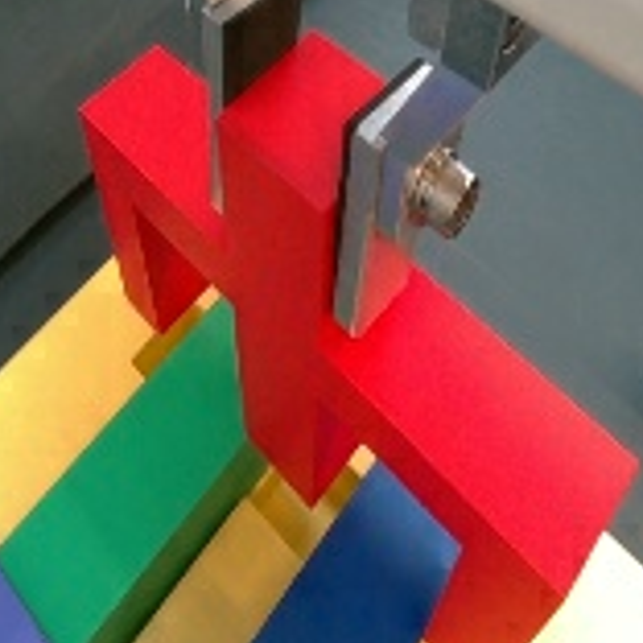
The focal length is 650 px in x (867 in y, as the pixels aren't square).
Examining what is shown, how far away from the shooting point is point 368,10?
17.39 inches

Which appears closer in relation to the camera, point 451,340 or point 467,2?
point 467,2

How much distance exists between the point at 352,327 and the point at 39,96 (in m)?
0.261

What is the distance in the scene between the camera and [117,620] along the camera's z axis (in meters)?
0.191

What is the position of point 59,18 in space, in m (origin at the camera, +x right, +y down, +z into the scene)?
(-0.138, -0.120, 0.335)

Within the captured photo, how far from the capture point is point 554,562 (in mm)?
129

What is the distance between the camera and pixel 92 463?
202 millimetres

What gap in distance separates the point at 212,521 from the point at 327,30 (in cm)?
28.7

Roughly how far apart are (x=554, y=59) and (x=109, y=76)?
0.278 metres

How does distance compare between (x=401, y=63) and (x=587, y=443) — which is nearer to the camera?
(x=587, y=443)

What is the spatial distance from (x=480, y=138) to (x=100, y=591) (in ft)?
0.986

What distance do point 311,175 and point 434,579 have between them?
0.113 meters

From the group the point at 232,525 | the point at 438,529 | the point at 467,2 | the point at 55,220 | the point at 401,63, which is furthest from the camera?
the point at 401,63

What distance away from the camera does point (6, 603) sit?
0.547 feet

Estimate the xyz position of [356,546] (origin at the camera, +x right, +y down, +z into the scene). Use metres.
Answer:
(0.011, 0.053, 0.200)

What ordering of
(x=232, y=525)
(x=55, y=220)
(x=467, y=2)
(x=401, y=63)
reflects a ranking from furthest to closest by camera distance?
(x=401, y=63) → (x=55, y=220) → (x=232, y=525) → (x=467, y=2)

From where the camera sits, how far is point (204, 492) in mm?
202

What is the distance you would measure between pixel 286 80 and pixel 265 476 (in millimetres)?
140

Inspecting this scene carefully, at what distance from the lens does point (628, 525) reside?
0.976 feet

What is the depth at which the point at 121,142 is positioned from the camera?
0.179 meters

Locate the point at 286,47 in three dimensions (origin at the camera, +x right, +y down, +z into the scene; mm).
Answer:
(-8, -45, 143)

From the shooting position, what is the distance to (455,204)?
0.114 meters

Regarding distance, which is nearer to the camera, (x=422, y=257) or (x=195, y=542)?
(x=195, y=542)
